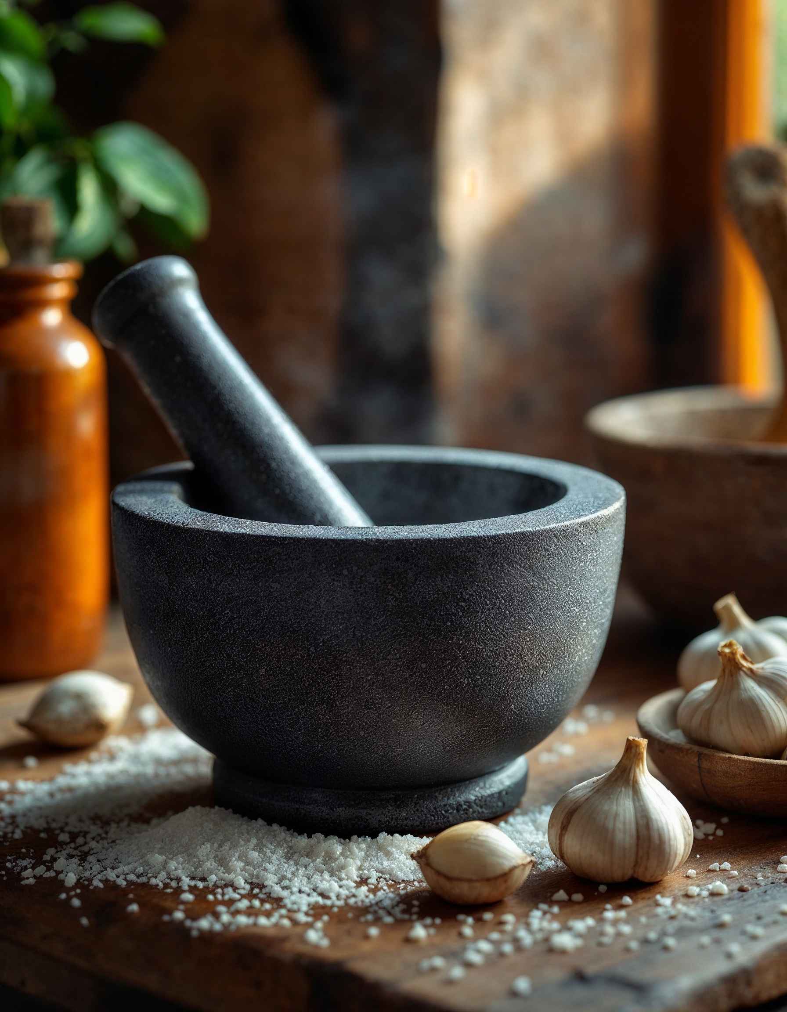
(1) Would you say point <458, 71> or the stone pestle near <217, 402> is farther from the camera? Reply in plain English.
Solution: Between point <458, 71> and the stone pestle near <217, 402>, the object deeper in the scene is point <458, 71>.
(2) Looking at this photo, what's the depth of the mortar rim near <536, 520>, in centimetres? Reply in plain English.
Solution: Along the camera's viewing axis, the mortar rim near <536, 520> is 66.0 cm out.
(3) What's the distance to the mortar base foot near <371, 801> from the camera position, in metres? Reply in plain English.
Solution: From the lens, the mortar base foot near <371, 801> is about 0.684 m away.
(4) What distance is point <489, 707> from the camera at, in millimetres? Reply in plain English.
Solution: The camera is separated from point <489, 707> by 660 mm.
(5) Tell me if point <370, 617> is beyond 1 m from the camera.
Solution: no
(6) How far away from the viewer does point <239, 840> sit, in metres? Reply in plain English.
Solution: Looking through the camera, point <239, 840> is about 0.676 m away.
